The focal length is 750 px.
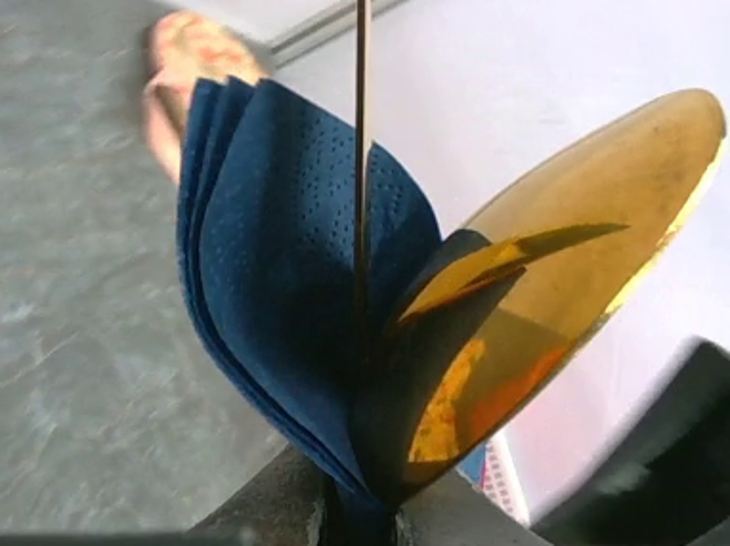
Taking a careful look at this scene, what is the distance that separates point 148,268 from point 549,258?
53.3 cm

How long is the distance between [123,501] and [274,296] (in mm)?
436

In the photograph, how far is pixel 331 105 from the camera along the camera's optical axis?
94.6cm

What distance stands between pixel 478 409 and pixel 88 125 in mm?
562

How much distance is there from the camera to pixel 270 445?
650mm

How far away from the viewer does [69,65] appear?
1.943ft

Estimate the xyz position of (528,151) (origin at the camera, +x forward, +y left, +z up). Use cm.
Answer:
(85.1, -18.5, 13.6)

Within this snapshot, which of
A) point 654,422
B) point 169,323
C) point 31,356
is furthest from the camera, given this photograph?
point 169,323

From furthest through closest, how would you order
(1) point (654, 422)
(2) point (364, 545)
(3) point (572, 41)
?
1. (3) point (572, 41)
2. (1) point (654, 422)
3. (2) point (364, 545)

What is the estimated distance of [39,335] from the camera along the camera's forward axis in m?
0.477

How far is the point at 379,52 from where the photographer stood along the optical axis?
3.008 feet

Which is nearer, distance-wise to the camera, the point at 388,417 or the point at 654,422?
the point at 388,417

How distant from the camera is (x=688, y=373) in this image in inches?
10.99

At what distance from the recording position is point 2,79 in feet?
1.726

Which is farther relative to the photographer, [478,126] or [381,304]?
[478,126]

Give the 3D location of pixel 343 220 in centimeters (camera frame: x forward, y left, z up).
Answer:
(11.3, 0.3, 0.8)

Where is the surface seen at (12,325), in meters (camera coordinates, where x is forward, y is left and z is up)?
(0.461, 0.217, -0.033)

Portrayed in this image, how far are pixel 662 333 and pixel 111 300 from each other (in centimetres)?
56.5

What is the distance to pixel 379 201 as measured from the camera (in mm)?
117

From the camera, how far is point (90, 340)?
1.684 feet

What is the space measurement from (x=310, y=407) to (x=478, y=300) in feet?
0.086

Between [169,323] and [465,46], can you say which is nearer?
[169,323]

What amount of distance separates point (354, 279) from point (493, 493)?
80.8 centimetres
